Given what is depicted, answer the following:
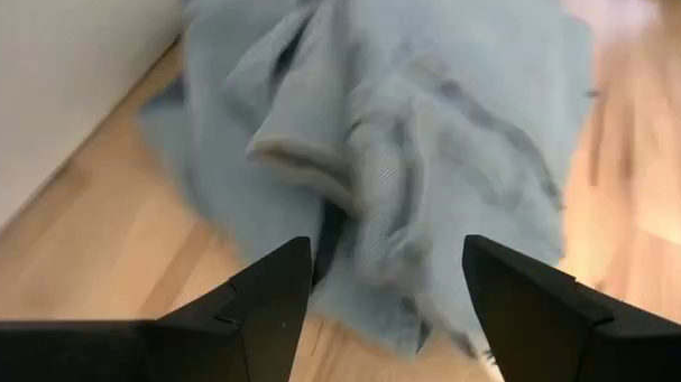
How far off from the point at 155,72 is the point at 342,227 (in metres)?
0.19

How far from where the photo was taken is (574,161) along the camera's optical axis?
0.33m

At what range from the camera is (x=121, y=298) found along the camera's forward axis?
0.730 ft

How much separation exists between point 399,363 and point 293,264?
0.18 metres

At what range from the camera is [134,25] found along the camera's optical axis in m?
0.23

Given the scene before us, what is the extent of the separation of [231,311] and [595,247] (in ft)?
1.09

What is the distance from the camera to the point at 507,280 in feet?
0.26

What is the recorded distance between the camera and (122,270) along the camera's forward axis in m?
0.23

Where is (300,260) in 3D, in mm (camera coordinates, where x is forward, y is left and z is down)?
(93, 10, 18)

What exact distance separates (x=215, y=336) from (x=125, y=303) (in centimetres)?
20.8

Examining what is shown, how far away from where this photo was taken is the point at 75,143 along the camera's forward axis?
228 millimetres

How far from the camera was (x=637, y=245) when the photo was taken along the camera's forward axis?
0.31 meters

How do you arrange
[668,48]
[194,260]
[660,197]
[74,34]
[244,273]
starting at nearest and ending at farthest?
1. [244,273]
2. [74,34]
3. [194,260]
4. [660,197]
5. [668,48]

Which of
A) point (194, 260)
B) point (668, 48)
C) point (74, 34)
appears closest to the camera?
point (74, 34)

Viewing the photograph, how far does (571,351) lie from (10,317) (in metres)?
0.27

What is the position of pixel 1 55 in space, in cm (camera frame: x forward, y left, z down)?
(15.3, 14.1, -5.6)

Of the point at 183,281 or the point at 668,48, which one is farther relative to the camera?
the point at 668,48

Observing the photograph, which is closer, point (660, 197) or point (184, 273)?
point (184, 273)

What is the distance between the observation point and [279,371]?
79 millimetres

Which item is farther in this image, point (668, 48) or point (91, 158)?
point (668, 48)

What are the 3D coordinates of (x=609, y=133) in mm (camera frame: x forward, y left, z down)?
(356, -270, -57)

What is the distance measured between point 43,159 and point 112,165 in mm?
51

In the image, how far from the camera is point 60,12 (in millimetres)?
168
